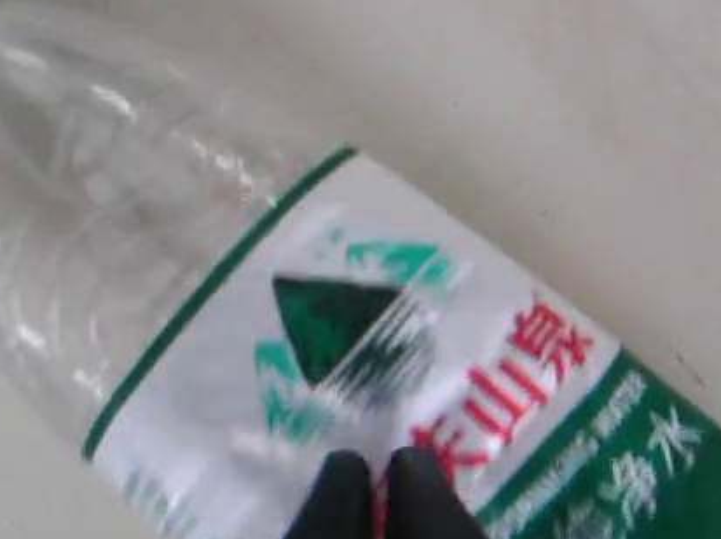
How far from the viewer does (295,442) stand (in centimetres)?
11.9

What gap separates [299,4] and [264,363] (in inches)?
2.79

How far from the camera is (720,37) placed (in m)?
0.14

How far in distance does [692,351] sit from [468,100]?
58 mm

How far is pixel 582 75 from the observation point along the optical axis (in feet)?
0.47

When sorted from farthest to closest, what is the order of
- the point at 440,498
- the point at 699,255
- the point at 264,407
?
the point at 699,255, the point at 264,407, the point at 440,498

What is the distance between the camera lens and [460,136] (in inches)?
5.97

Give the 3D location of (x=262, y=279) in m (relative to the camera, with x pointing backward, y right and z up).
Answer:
(-0.125, -0.014, -0.002)

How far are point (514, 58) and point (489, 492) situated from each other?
0.245ft

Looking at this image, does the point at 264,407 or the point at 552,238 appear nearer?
the point at 264,407

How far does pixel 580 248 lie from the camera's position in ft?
0.49

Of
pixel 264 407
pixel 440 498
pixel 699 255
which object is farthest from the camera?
pixel 699 255

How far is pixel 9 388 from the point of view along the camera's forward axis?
19.4 cm

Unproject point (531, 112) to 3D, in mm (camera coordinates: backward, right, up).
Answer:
(-147, 29, 27)

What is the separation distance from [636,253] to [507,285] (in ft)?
0.13

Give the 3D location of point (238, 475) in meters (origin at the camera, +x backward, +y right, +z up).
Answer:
(-0.121, -0.017, -0.029)

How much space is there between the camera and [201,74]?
16.2 centimetres

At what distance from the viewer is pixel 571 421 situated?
11.1 cm

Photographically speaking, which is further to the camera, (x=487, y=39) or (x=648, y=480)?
(x=487, y=39)

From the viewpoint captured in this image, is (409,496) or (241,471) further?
(241,471)

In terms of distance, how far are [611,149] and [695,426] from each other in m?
0.05

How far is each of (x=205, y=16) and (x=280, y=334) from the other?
73 mm

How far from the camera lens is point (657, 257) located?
144 mm
